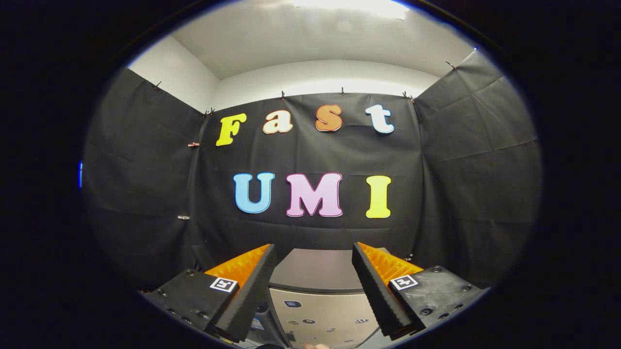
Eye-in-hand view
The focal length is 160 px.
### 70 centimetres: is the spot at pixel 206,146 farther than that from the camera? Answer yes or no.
yes

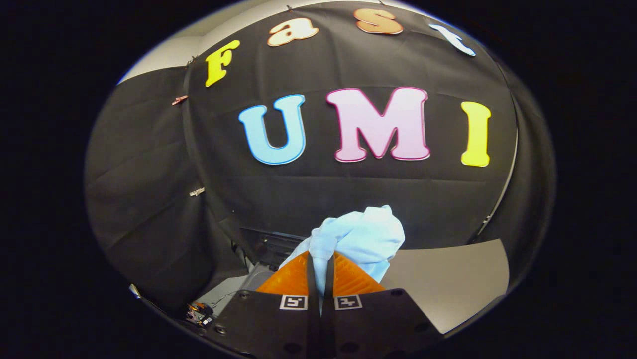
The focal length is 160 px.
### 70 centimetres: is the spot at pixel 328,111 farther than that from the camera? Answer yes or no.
no

